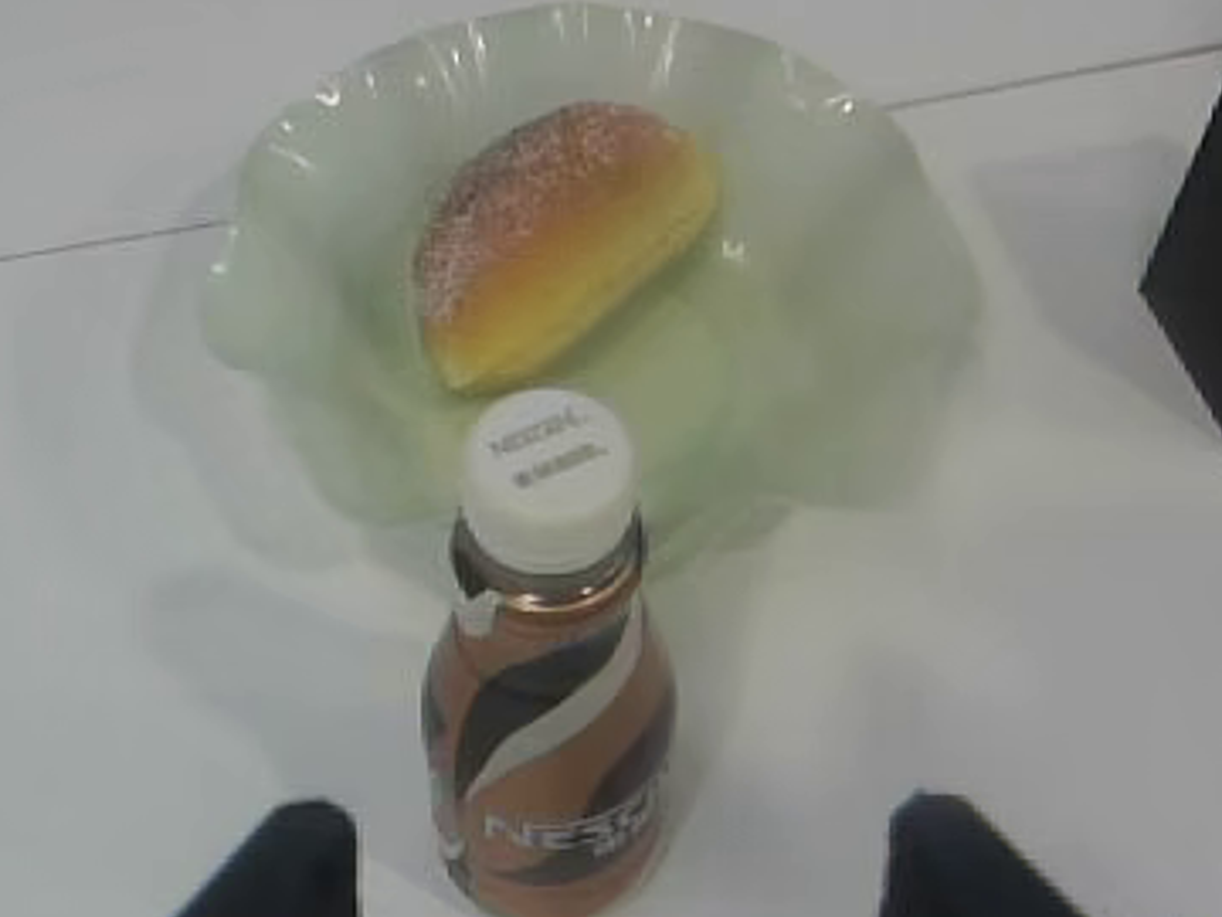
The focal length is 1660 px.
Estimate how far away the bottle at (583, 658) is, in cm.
34.9
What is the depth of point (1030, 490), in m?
0.499
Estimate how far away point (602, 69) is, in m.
0.537
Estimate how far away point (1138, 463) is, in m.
0.506
